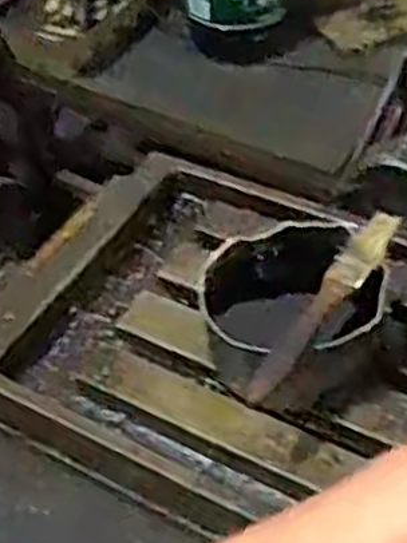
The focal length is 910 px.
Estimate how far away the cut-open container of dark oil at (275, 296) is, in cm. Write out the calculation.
Edges: (197, 304), (386, 304)
Real span ~ 11.2 cm
Span in pixels = 386 - 197 = 189 px
Distance = focal length * real span / span in pixels = 910 * 11.2 / 189 = 53.9 cm
